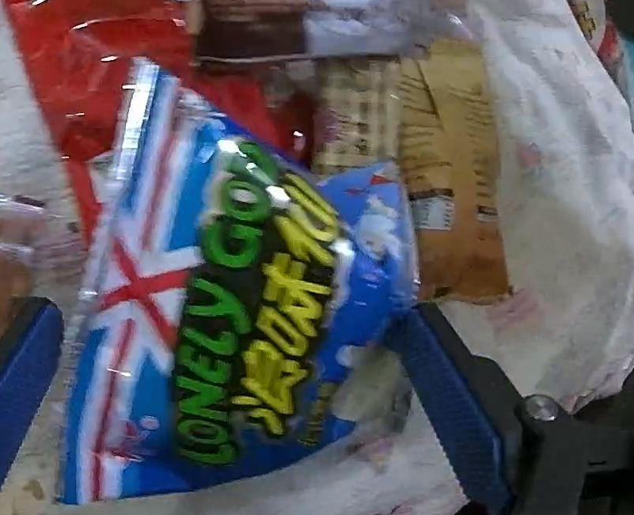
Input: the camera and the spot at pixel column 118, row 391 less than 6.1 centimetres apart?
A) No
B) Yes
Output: A)
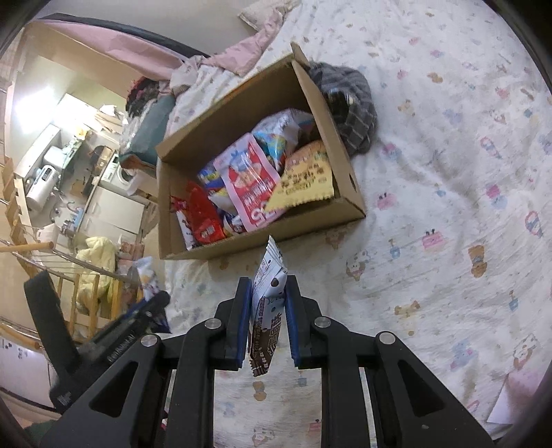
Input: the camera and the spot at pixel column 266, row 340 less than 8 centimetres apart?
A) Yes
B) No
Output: B)
